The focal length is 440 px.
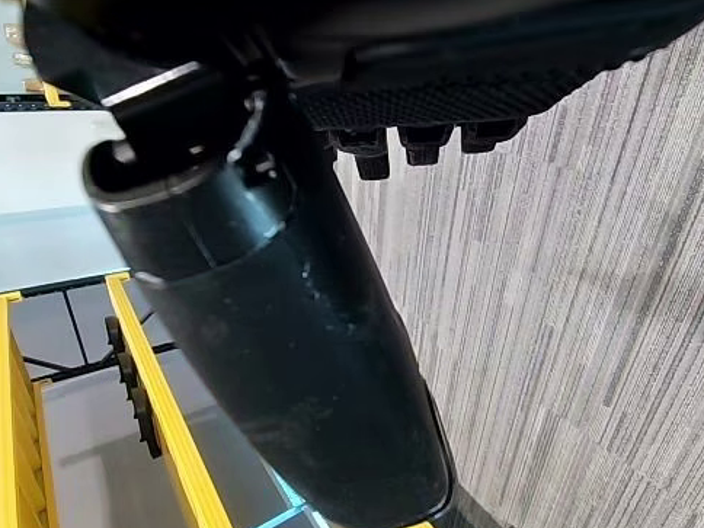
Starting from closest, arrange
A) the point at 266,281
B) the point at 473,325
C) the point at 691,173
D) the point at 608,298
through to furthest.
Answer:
the point at 266,281, the point at 691,173, the point at 608,298, the point at 473,325

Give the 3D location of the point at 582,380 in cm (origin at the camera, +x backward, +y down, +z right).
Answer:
(-77.1, 21.1, 41.6)

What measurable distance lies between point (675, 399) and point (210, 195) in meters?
0.800

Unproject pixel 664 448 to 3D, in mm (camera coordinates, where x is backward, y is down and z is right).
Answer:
(-665, 294, 494)

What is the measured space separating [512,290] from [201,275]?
87.9 cm

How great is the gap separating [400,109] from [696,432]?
0.794 meters

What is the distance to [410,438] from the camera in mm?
83

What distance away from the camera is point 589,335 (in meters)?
0.741

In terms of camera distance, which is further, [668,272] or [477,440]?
[477,440]

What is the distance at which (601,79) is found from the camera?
2.144ft

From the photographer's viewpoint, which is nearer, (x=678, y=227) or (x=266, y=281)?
(x=266, y=281)

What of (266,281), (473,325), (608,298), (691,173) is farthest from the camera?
(473,325)

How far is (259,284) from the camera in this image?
0.207 ft

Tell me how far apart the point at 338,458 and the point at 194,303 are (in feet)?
0.126

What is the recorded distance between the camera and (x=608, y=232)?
0.683m

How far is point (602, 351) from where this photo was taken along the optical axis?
72.8 centimetres

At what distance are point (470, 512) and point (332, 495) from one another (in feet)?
4.085

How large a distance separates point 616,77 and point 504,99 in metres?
0.715

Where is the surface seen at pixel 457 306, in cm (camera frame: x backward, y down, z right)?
(-102.0, 10.0, 24.5)

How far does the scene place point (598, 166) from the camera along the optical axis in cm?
67.9

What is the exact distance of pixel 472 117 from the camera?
0.244 feet

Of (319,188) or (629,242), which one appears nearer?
(319,188)

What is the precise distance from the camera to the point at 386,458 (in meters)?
0.081
